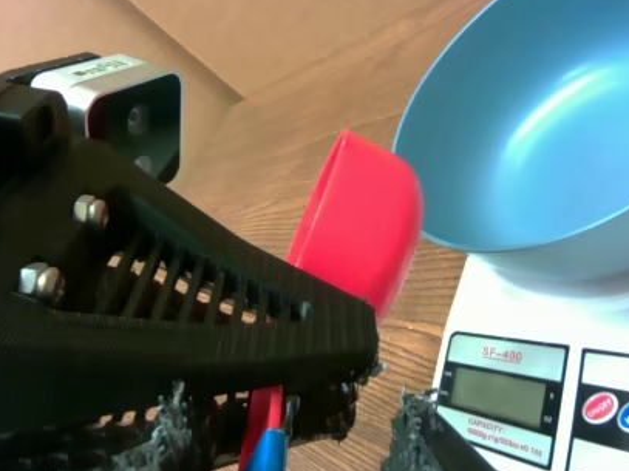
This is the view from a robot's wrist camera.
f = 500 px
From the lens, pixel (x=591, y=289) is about 21.7 cm away.
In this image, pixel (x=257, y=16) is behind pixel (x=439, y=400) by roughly 43.9 cm.
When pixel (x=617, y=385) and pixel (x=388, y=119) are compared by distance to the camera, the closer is pixel (x=617, y=385).
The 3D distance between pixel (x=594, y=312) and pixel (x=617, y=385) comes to 3.4 cm.
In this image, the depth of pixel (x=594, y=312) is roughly 22.8 cm.
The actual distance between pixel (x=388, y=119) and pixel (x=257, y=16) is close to 32.7 cm.
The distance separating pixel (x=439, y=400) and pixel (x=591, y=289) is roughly 10.1 cm.
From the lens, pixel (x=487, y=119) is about 29.4 cm away.
